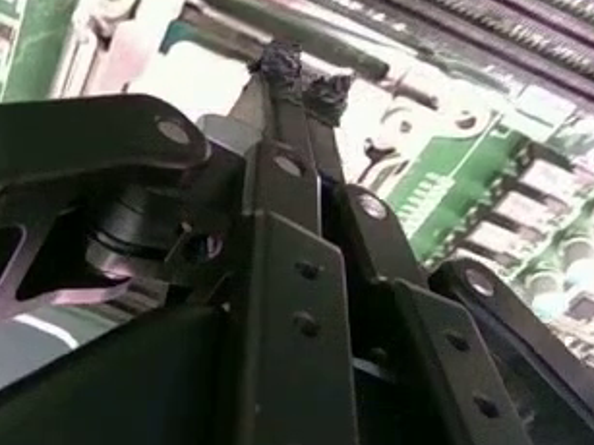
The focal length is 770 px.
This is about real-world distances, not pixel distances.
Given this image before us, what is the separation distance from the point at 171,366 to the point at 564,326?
160 mm

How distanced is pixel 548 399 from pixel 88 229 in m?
0.066

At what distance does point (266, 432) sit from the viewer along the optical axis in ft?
0.219

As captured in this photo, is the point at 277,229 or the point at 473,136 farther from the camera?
the point at 473,136

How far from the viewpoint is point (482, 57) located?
0.531 ft

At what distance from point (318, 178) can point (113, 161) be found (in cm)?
4.2

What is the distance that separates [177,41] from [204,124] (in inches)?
1.63

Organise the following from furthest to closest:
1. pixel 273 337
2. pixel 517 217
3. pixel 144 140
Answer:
pixel 517 217
pixel 144 140
pixel 273 337

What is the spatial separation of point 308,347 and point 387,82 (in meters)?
0.100

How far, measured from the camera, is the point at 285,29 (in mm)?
161

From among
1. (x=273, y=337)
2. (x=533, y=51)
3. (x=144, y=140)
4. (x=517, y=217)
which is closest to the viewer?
(x=273, y=337)

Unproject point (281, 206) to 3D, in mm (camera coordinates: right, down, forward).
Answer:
(-2, -2, 107)

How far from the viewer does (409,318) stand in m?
0.096

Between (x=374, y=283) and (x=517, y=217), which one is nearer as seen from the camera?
(x=374, y=283)

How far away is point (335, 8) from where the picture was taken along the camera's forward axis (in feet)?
0.517

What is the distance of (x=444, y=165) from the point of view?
18.4 cm

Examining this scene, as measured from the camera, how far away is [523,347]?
11.3cm

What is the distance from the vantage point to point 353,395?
0.077 metres

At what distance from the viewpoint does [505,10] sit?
6.03 inches

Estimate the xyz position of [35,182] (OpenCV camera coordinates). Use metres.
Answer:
(-0.030, -0.005, 0.087)

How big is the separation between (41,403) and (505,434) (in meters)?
0.048

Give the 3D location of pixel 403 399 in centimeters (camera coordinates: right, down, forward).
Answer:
(1.2, 2.0, 9.1)

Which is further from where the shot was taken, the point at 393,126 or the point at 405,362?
the point at 393,126
